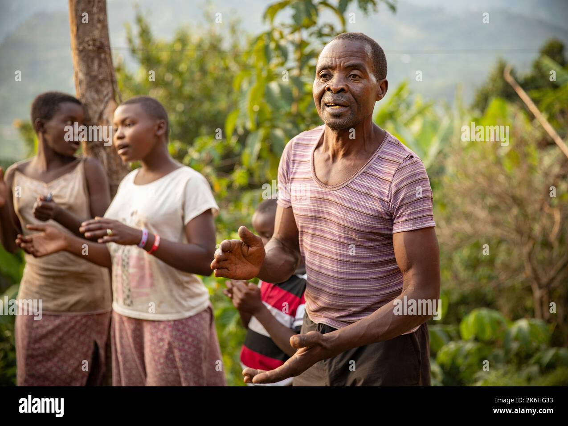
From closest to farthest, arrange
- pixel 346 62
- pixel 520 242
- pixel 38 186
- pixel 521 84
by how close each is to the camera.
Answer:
pixel 346 62 → pixel 38 186 → pixel 520 242 → pixel 521 84

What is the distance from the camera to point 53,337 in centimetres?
271

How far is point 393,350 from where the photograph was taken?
1.66 metres

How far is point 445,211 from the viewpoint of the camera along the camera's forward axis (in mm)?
6392

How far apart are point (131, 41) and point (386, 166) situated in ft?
30.7

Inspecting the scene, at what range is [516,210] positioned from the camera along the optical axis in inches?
224

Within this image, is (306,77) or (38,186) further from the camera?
(306,77)

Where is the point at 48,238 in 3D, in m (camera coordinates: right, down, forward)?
(-1.04, 0.11, 2.43)

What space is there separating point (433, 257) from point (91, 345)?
200cm

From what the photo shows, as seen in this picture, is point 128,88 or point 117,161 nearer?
point 117,161

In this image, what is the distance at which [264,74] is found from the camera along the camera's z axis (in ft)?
13.0

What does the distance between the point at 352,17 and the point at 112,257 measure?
6.11 ft

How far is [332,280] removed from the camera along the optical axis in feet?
5.54

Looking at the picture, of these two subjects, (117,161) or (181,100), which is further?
(181,100)

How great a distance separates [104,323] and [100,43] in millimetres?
1545

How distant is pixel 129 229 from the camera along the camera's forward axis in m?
2.15

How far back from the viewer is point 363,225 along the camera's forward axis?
62.3 inches

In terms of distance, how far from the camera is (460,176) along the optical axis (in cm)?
608

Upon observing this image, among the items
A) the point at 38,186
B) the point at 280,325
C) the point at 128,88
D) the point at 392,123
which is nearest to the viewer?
the point at 280,325

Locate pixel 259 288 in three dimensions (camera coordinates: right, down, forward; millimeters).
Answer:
(-106, 319, 2319)

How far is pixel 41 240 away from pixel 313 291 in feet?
4.42

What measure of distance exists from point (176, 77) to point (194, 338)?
7899 mm

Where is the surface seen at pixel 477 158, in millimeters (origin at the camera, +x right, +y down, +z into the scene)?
(2102, -592, 5918)
